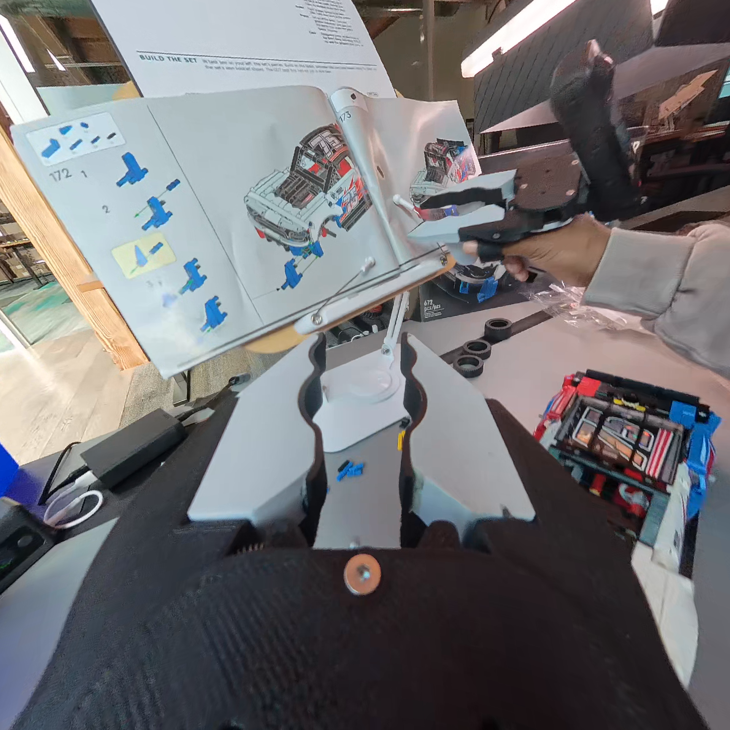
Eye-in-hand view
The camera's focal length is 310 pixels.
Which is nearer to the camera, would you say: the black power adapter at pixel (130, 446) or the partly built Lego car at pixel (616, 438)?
the partly built Lego car

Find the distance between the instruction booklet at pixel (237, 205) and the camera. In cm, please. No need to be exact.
26 centimeters

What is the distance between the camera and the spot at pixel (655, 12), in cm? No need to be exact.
28 centimeters

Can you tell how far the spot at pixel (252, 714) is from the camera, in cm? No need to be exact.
4 centimeters

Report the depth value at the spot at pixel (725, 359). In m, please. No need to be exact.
0.25 meters

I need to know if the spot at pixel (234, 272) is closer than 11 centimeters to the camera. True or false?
false

